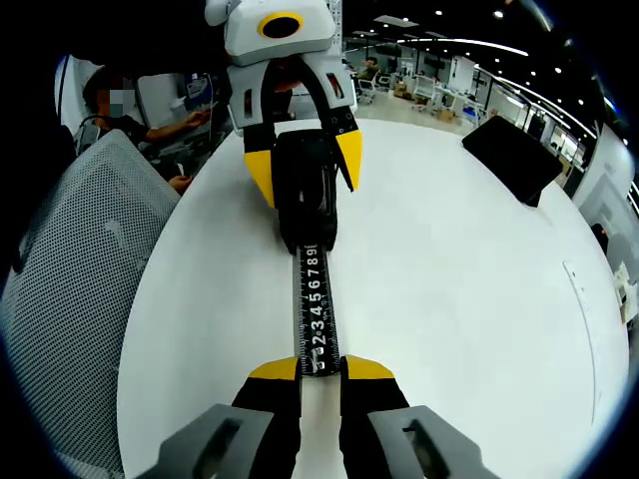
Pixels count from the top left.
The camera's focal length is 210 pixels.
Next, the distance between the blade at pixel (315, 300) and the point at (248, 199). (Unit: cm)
15.7cm.
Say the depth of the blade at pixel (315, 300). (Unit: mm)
138mm.
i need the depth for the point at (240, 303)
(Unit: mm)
151mm.
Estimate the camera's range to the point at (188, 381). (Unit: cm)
11.0cm.
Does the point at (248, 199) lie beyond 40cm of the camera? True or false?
False.
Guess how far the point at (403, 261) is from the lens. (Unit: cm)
17.4cm.
